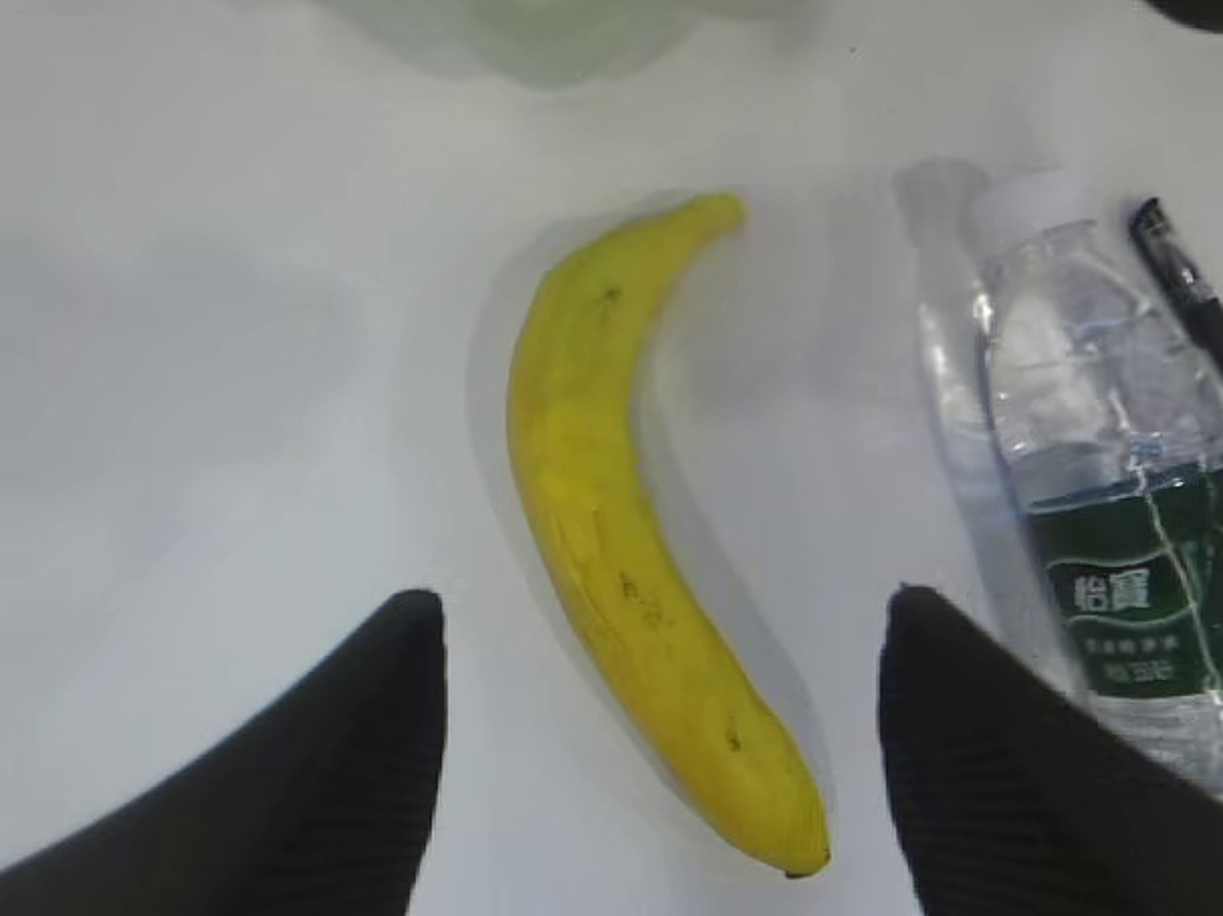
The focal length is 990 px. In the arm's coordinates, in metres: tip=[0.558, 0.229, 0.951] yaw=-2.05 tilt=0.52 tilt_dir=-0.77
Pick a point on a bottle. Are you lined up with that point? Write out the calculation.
Bottle: at (1131, 533)
Going straight down, the gripper lands at: (568, 586)
Offset right in the picture ~ 0.148 m
Offset up in the picture ~ 0.016 m
Picture right, in the arm's axes = (cos(yaw), sin(yaw)) = (cos(-2.05), sin(-2.05)) = (-0.461, -0.887)
Picture up, in the arm's axes = (-sin(yaw), cos(yaw)) = (0.887, -0.461)
Move = offset right * picture right + offset up * picture up = 0.148 * (-0.461, -0.887) + 0.016 * (0.887, -0.461) = (-0.054, -0.139) m
New position = tip + move = (0.558, 0.229) + (-0.054, -0.139) = (0.504, 0.090) m
Length of the move = sqrt((-0.054)**2 + (-0.139)**2) = 0.149 m
Lined up (within 0.02 m)? 0.149 >= 0.02, so no
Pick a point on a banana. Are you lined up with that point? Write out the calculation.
Banana: at (628, 555)
Going straight down, the gripper lands at: (568, 586)
Offset right in the picture ~ 0.015 m
Offset up in the picture ~ 0.008 m
Picture right, in the arm's axes = (cos(yaw), sin(yaw)) = (cos(-2.05), sin(-2.05)) = (-0.461, -0.887)
Picture up, in the arm's axes = (-sin(yaw), cos(yaw)) = (0.887, -0.461)
Move = offset right * picture right + offset up * picture up = 0.015 * (-0.461, -0.887) + 0.008 * (0.887, -0.461) = (0.000, -0.017) m
New position = tip + move = (0.558, 0.229) + (0.000, -0.017) = (0.558, 0.212) m
Length of the move = sqrt(0.000**2 + (-0.017)**2) = 0.017 m
Lined up (within 0.02 m)? 0.017 < 0.02, so yes
